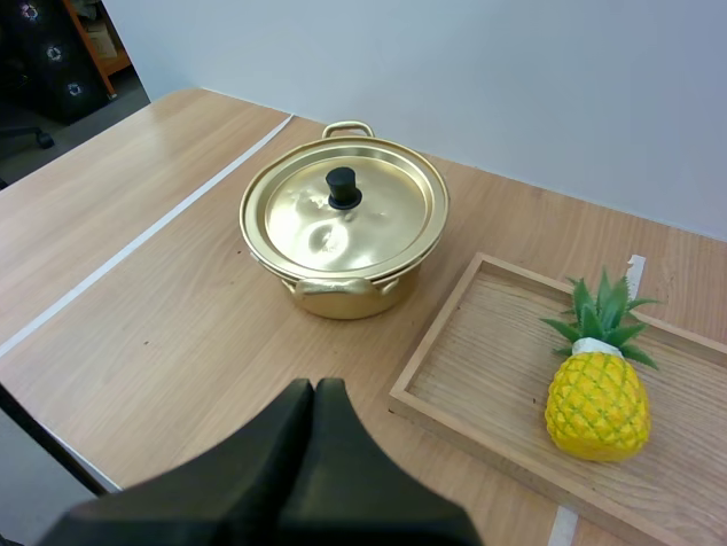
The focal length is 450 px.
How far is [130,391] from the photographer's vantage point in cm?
34.8

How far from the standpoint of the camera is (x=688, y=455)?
287mm

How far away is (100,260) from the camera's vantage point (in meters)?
0.45

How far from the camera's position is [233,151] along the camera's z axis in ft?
1.85

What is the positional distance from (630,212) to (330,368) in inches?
13.65

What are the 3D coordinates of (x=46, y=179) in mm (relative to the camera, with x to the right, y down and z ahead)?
(-391, -115, 547)

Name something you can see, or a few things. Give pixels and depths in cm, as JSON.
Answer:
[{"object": "pot", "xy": [343, 221], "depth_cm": 35.0}, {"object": "wooden tray", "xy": [478, 359], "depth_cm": 34.2}, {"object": "toy pineapple", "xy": [599, 399], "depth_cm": 25.7}]

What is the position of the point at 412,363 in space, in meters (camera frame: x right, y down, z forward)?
(0.036, 0.066, 0.325)

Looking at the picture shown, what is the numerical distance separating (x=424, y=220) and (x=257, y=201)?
14.1 centimetres

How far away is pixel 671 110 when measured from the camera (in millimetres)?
373

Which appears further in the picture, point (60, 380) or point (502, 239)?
point (502, 239)

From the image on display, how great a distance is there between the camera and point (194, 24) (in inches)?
23.49

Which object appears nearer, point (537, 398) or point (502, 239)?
point (537, 398)

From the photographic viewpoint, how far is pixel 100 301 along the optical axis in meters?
0.41

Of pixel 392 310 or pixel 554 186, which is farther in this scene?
pixel 554 186

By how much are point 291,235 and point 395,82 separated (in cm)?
25.2

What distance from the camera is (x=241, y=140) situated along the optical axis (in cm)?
58.2

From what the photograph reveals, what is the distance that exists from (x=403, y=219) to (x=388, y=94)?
22.7cm
